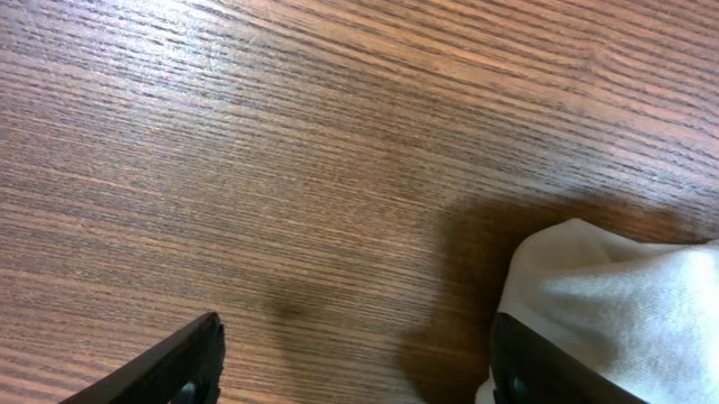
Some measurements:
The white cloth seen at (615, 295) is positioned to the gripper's right.
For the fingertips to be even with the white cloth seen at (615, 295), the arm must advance 11 mm.
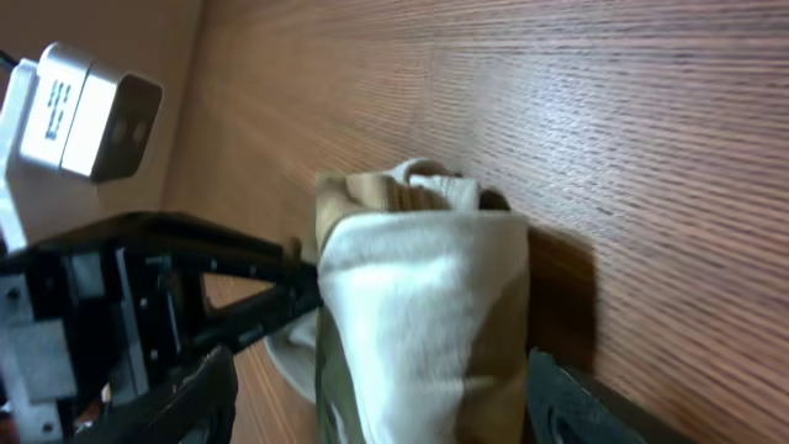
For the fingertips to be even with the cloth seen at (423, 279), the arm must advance 29 mm.
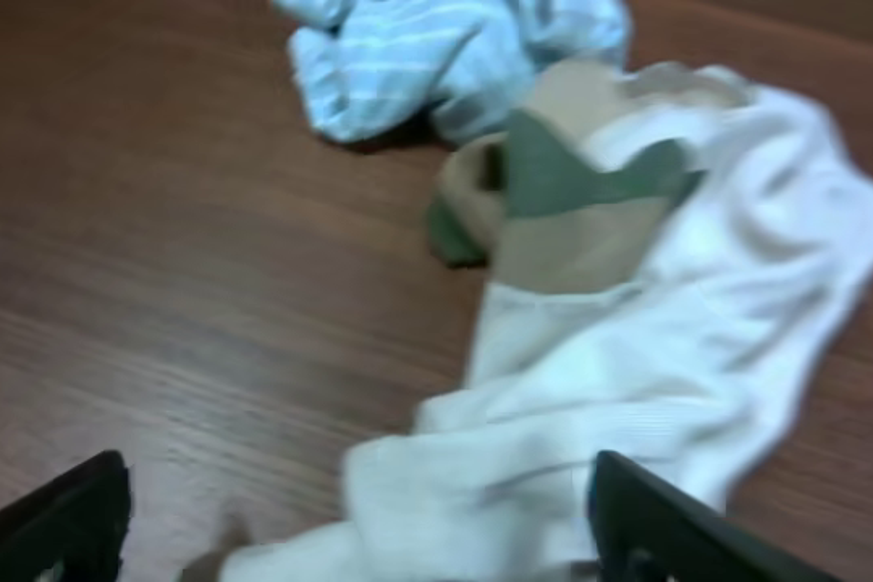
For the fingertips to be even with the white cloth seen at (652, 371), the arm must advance 37 mm.
